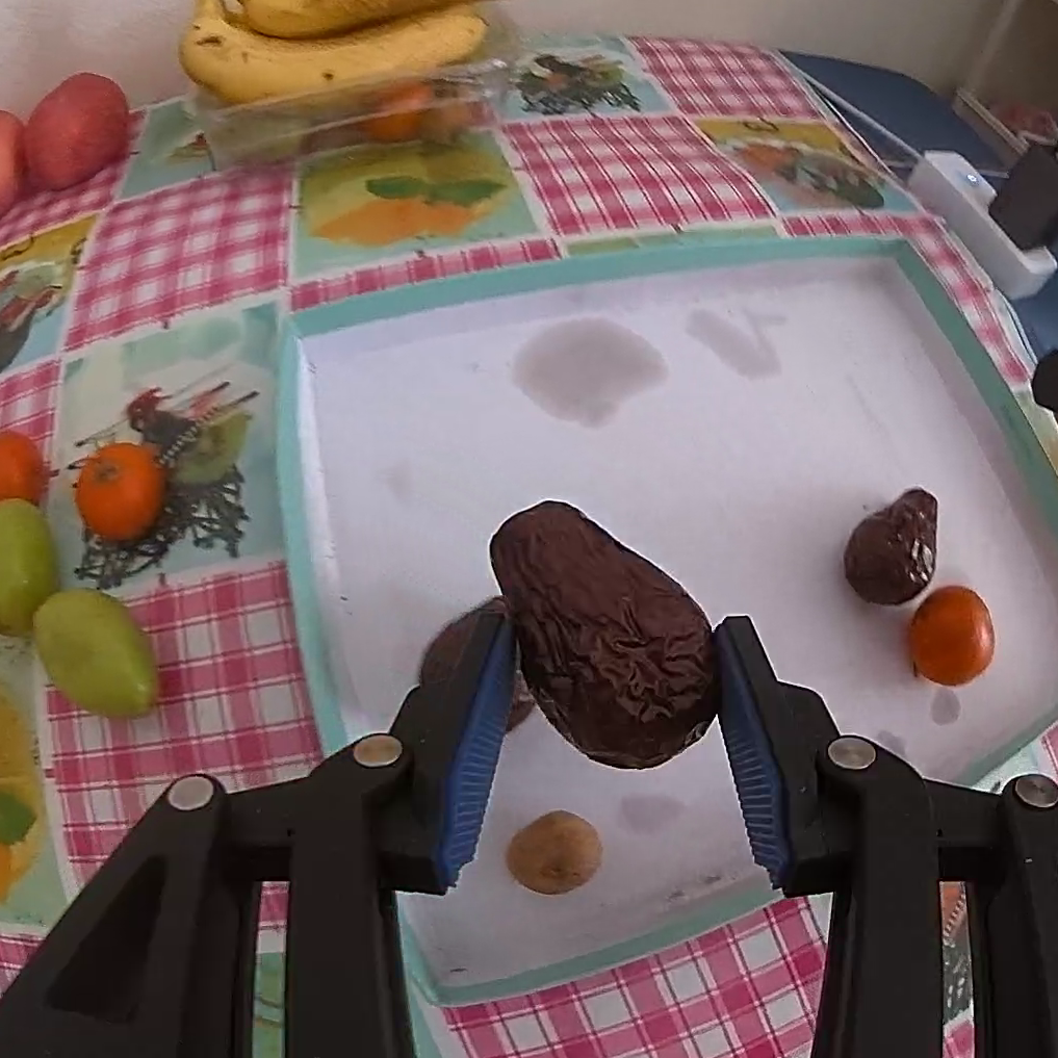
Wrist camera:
If this shot were printed on clear film and looked at from the back, would the tangerine at 118,487 appear on the right or left of the dark brown wrinkled avocado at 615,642?

right

Of the tangerine at 118,487 and the dark brown wrinkled avocado, is the dark brown wrinkled avocado the one that isn't nearer the camera?

no

If we keep only the pixel columns to the left of the green fruit at 95,651's center, is the dark brown wrinkled avocado's center kept?

no

Would turning the camera right reduce the error in centring the tangerine at 118,487?

no

